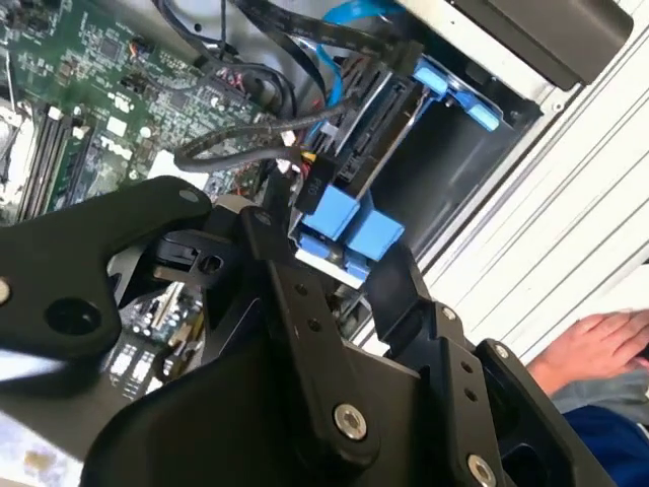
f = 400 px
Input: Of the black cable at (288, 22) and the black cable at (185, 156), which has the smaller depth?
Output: black cable at (288, 22)
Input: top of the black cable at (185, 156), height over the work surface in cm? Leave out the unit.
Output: 19.5
